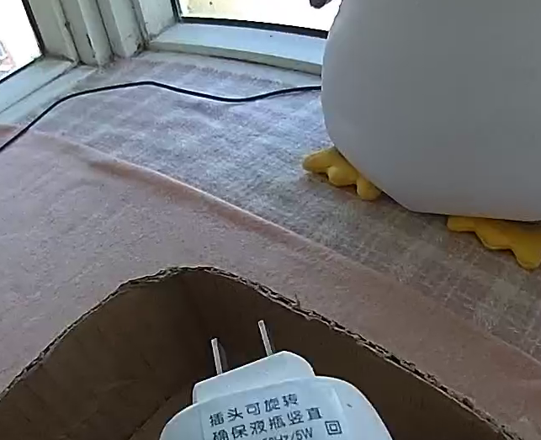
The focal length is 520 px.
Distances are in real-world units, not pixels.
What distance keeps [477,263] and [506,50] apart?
0.110 metres

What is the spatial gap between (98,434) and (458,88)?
218mm

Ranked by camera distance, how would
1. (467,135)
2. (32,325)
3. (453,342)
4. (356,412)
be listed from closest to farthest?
(356,412) → (453,342) → (467,135) → (32,325)

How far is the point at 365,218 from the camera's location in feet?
0.946

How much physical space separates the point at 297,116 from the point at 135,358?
25.1 centimetres

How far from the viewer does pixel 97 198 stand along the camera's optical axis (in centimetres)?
34.1

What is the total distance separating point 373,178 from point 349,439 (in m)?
0.218

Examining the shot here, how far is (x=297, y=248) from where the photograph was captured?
0.892 feet

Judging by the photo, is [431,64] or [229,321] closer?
[229,321]

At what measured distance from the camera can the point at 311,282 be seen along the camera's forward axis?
0.827 ft

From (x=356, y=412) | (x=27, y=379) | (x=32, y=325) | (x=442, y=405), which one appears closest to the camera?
(x=356, y=412)

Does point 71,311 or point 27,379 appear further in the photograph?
point 71,311

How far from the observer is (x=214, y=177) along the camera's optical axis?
0.339 metres

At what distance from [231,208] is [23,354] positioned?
14.2 centimetres

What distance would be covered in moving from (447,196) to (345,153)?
0.066 meters

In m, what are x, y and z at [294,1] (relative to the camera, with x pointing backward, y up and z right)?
(-0.466, 0.212, 0.020)

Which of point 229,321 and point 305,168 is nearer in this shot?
point 229,321

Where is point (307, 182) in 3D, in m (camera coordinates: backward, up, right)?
(-0.320, 0.023, 0.022)

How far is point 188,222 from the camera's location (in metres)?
0.302

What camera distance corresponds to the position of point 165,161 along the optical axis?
36.7 centimetres

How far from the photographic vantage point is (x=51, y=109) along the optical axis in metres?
0.489

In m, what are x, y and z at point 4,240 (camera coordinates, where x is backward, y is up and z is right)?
(-0.329, -0.003, -0.183)

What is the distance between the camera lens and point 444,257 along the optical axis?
25.8cm
